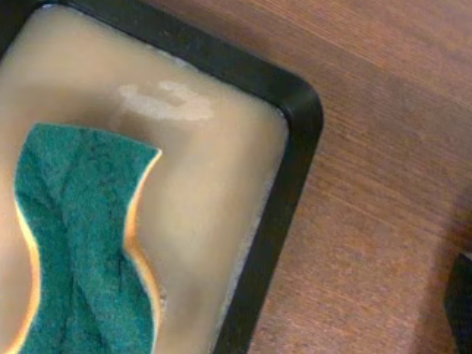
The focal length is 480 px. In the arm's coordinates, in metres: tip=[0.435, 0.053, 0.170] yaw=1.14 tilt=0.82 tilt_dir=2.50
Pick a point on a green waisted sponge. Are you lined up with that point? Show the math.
Green waisted sponge: pixel (91, 319)
Going straight down, the gripper lands at: (144, 281)
Error right in the picture ≈ -0.023 m
Error up in the picture ≈ -0.017 m
Picture right, in the arm's axes = (cos(yaw), sin(yaw)) = (cos(1.14), sin(1.14)) = (0.418, 0.909)
Picture up, in the arm's axes = (-sin(yaw), cos(yaw)) = (-0.909, 0.418)
Move = error right × picture right + error up × picture up = -0.023 × (0.418, 0.909) + (-0.017) × (-0.909, 0.418) = (0.006, -0.028) m
New position = tip + move = (0.435, 0.053) + (0.006, -0.028) = (0.441, 0.025) m
Length of the move = √(0.006² + (-0.028)²) = 0.029 m
Lined up (within 0.02 m)? 0.029 ≥ 0.02, so no
